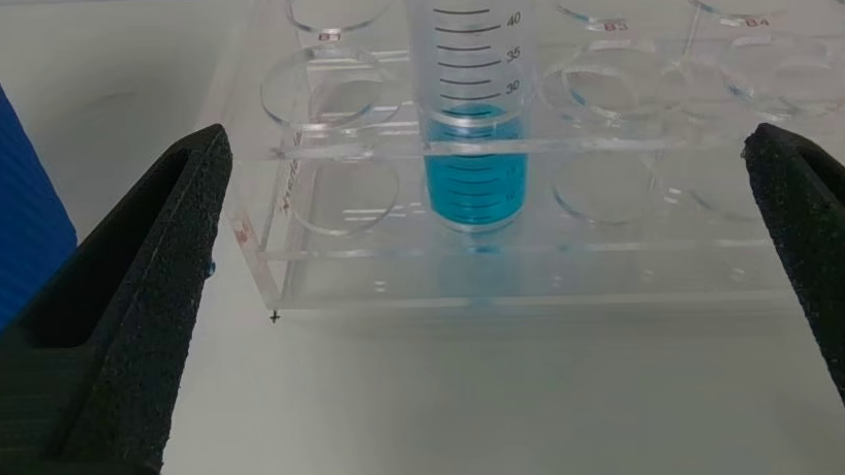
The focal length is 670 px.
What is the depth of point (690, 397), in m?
0.188
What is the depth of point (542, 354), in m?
0.200
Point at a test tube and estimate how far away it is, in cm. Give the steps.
Position in the image: (478, 21)
Opposite edges: (410, 40), (533, 35)
Size in pixels = √((533 − 410)² + (40 − 35)²) = 123 px
Real size ≈ 2.6 cm
Distance = focal length × real size / size in pixels = 670 × 2.6 / 123 = 14.2 cm
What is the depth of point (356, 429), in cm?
18.8
